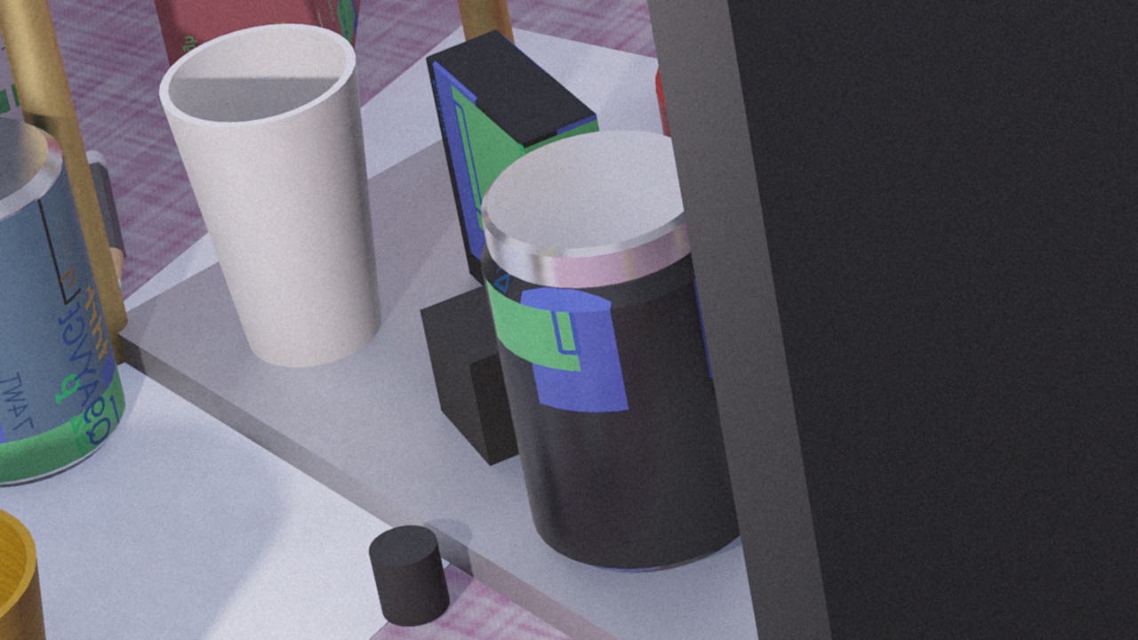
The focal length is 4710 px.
more remote of the jar near x=607, y=354 and point x=444, y=176 = Point x=444, y=176.
depth reading for the cup near x=282, y=185 = 5 feet.
the cap near x=409, y=575 camera range = 5 feet.
